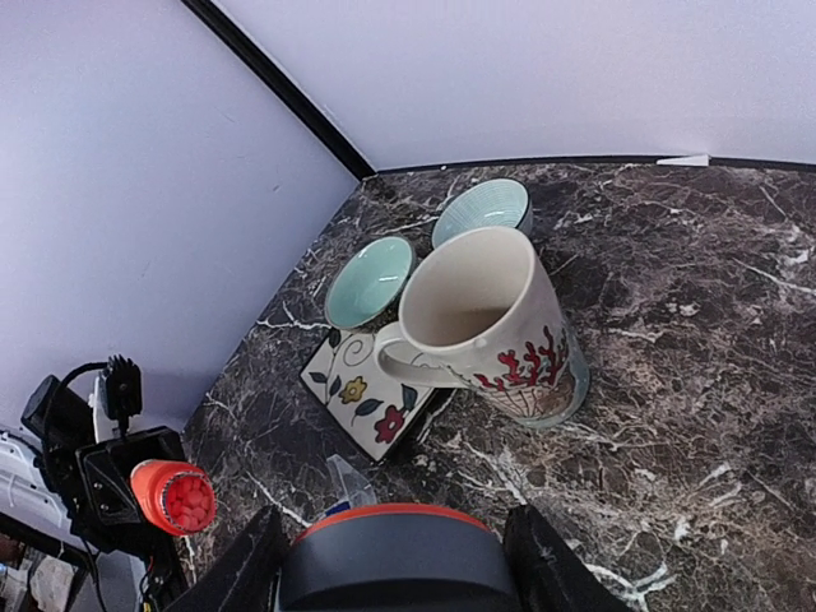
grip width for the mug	12 centimeters
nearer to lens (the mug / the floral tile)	The mug
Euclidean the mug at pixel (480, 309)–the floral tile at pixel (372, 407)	18 centimeters
